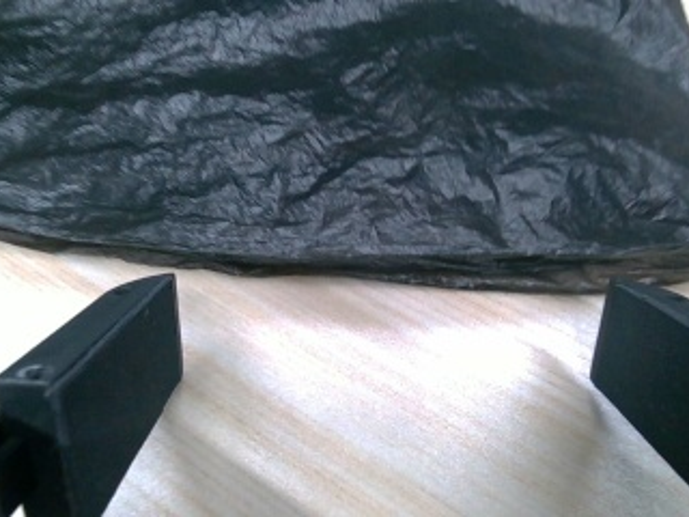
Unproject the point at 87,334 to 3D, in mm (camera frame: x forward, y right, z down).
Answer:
(67, -37, 11)

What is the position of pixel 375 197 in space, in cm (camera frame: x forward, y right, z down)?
(13.0, 0.9, -1.7)

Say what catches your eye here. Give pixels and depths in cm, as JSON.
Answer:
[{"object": "black plastic bag", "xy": [334, 141], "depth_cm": 13.2}]

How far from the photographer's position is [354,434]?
11.8 cm

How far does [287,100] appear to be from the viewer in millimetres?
134

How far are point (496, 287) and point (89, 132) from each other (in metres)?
0.130

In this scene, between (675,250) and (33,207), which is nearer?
(675,250)

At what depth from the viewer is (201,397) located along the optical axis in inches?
4.79

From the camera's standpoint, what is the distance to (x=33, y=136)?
142 millimetres

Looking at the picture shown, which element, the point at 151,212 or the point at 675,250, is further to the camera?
the point at 151,212

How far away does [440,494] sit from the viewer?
0.364 ft

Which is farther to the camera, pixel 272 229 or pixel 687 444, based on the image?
pixel 272 229

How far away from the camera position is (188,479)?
0.112 m

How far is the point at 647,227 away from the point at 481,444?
0.210ft

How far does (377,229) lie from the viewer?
127 mm

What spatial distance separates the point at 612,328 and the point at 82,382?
89 millimetres

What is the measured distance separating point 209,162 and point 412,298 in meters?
0.067

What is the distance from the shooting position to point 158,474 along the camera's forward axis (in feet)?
0.369
